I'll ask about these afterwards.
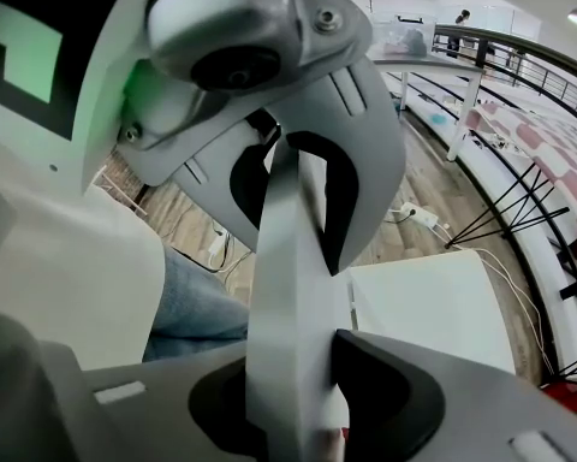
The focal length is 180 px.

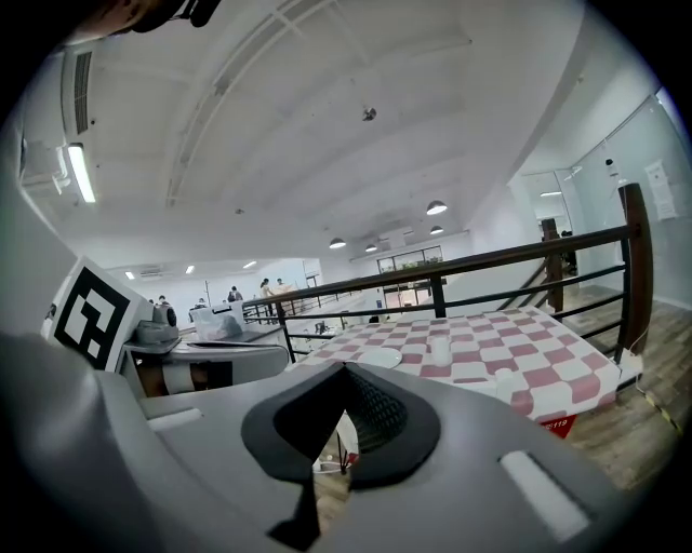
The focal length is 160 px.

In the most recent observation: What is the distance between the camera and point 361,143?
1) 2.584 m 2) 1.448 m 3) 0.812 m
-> 1
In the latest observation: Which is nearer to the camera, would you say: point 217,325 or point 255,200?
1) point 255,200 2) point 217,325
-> 2
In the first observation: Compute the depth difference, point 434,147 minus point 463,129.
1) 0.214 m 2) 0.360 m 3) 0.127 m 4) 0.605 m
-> 2
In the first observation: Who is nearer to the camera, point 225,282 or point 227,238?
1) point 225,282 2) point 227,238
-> 1
